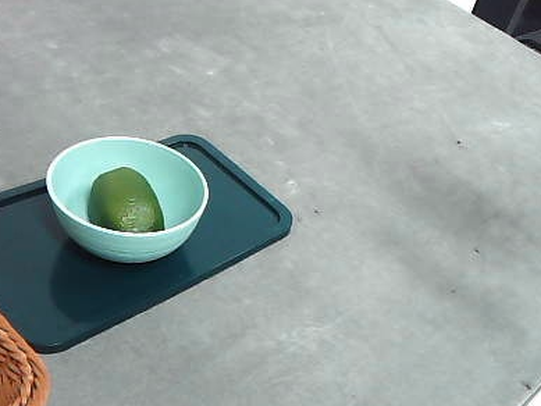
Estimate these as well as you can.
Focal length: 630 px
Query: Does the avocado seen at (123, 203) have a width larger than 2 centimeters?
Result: yep
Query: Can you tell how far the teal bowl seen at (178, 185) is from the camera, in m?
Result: 0.537 meters
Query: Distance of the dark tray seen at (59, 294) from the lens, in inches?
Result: 18.7 inches
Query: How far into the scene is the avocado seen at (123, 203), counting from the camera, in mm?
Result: 498 millimeters
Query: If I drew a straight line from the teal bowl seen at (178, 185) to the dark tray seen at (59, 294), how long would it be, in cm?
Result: 13.5 centimeters
